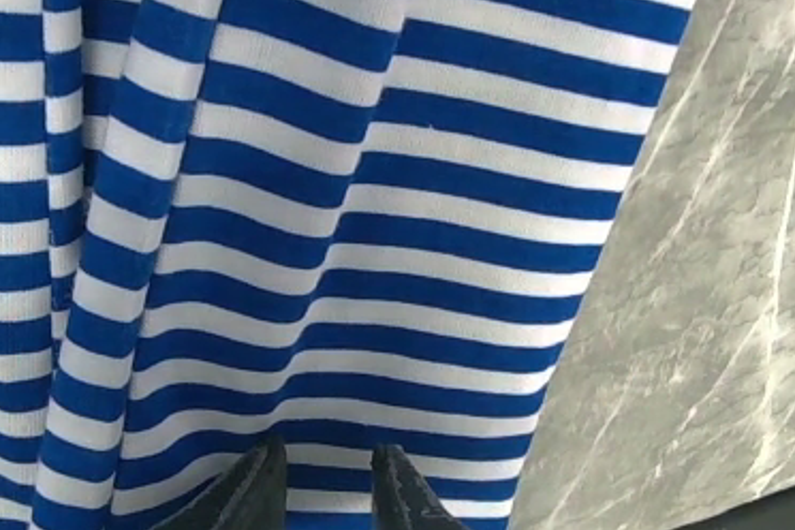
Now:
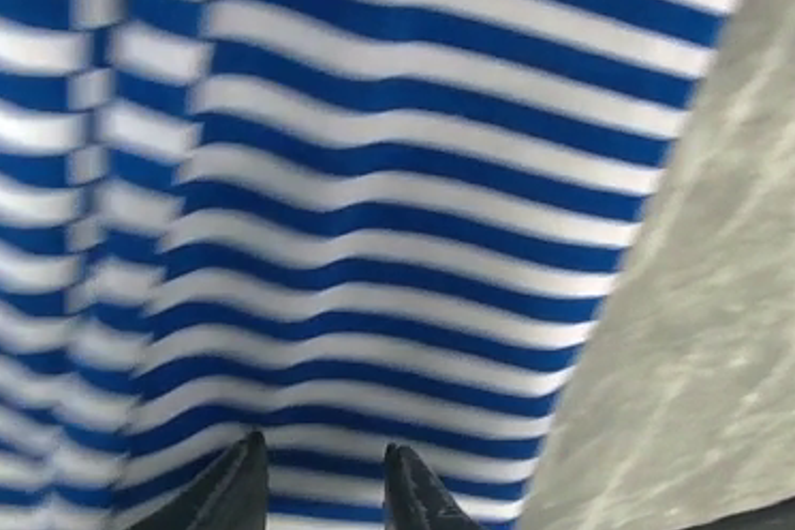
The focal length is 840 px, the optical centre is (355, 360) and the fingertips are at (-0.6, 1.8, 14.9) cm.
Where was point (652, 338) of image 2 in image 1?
[591, 360]
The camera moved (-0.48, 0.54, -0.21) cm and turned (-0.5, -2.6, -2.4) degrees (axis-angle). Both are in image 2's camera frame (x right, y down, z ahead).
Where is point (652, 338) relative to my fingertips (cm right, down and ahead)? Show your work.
In image 1: (591, 360)
Lens distortion: small
Corrected for the turn = (591, 360) rotated by (0.5, 2.6, 2.4) degrees = (633, 363)
Parallax in y = 363 - 338 = 25 px
Pixels from centre = 363 - 360 = 3 px
Depth = (focal length × move down - pixels from centre × move ahead) / parallax = (840 × 0.54 - 3 × (-0.21)) / 25 = (453.6 - (-0.63)) / 25 = 454.23 / 25 = 18.2 cm
Right of the camera = (x - centre x) × depth / focal length = (652 - 355) × 18.2 / 840 = 6.4 cm
Down from the camera = (y - centre y) × depth / focal length = (338 - 360) × 18.2 / 840 = -0.5 cm
Offset = (right, down, depth) - fingertips = (6.4, -0.5, 18.2) - (-0.6, 1.8, 14.9) = (7.0, -2.3, 3.3) cm
Between the fingers? no
